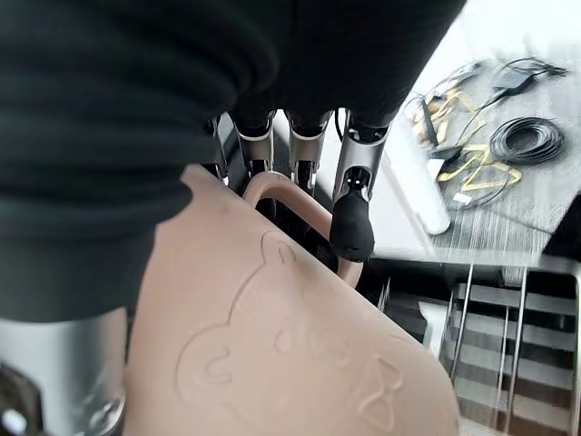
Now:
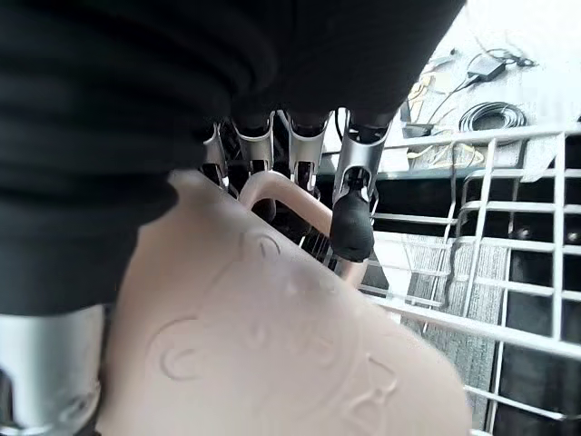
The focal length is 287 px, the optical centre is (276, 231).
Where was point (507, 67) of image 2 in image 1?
[536, 78]
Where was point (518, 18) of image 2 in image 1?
[541, 23]
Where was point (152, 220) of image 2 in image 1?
on the gripper
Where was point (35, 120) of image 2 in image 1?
on the gripper
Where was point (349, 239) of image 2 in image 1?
on the gripper
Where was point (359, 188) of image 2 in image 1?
on the gripper
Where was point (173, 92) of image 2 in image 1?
on the gripper
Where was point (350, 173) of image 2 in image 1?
on the gripper
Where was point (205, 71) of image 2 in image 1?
on the gripper
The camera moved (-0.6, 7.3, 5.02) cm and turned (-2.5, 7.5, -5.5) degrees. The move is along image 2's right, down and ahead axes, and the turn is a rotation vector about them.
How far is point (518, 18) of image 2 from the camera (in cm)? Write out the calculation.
In image 1: (541, 23)
Lens distortion: small
Without the rotation = (541, 23) rotated by (2.5, -7.5, 5.5) degrees = (502, 50)
Shift in y = 50 - 18 = 32 px
Pixels from centre = 50 - 231 = -181 px
Depth = (focal length * move down - pixels from centre * move ahead) / shift = (287 * 7.3 - (-181) * 5.02) / 32 = (2095.1 - (-908.62)) / 32 = 3003.72 / 32 = 93.9 cm
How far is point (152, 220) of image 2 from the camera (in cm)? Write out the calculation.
In image 1: it moves with the camera, so can't triangulate
Depth by eye: about 6.1 cm
